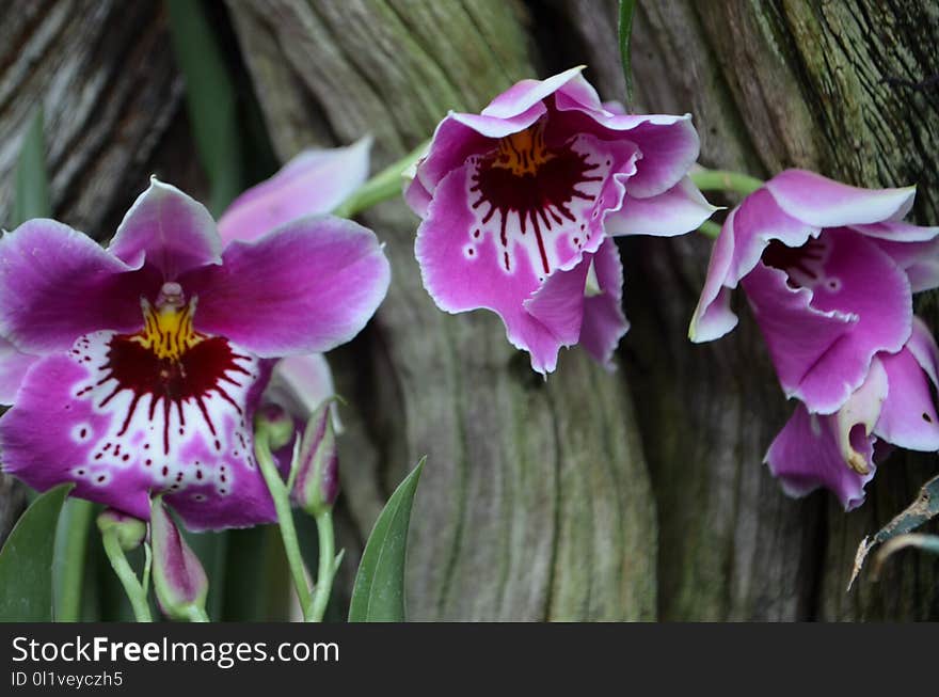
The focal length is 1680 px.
A gripper closing on the orchid lip with dark red blotch at pixel 550,210 needs an opening of about 0.056 m.
To fit around the green stem at pixel 284,519, the fingers should spread 0.003 m.
Measured from the camera, the green stem at pixel 284,519 is 0.361 m away.
